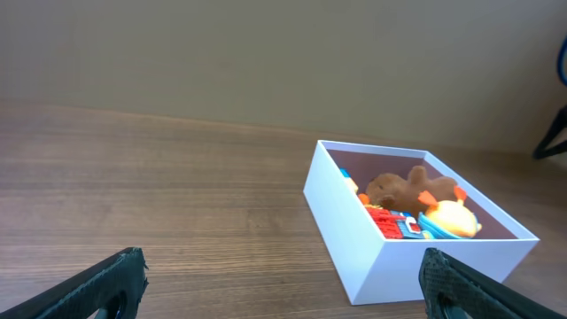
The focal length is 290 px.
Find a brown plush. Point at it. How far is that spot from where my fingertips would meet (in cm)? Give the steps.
Where the fingertips would meet: at (281, 262), depth: about 9.5 cm
Brown plush: at (392, 191), depth: about 37.7 cm
Forward = object depth - fingertip depth = 37.7 - 9.5 = 28.2 cm
Right of the fingertips: about 14.3 cm
Down from the fingertips: about 0.7 cm
Total distance = sqrt(forward^2 + right^2 + down^2) = sqrt(28.2^2 + 14.3^2 + 0.7^2) = 31.6 cm
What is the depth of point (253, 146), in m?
0.546
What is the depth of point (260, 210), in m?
0.389
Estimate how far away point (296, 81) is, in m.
0.603
